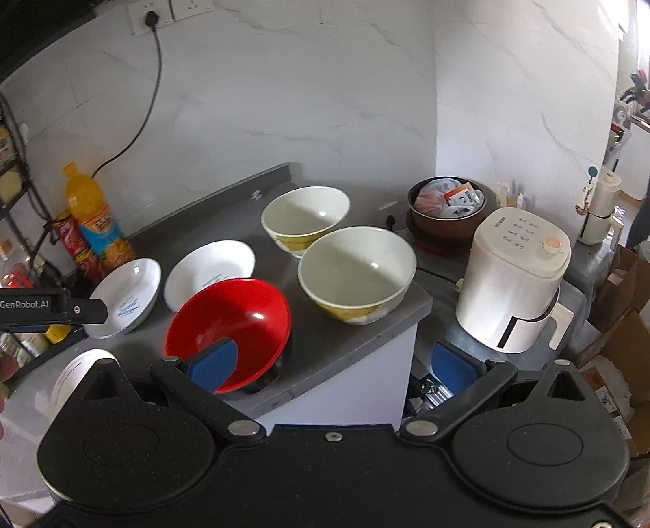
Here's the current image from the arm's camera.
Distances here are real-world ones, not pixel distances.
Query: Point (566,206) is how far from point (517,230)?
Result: I get 31.2 cm.
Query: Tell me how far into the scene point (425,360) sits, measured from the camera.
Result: That's 71.0 cm.
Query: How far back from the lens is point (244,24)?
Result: About 47.2 cm from the camera.
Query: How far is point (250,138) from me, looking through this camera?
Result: Point (250,138) sits about 64.5 cm away.
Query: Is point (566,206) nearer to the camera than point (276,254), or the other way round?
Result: Point (276,254), it seems.
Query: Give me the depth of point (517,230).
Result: Point (517,230) sits about 51.5 cm away.
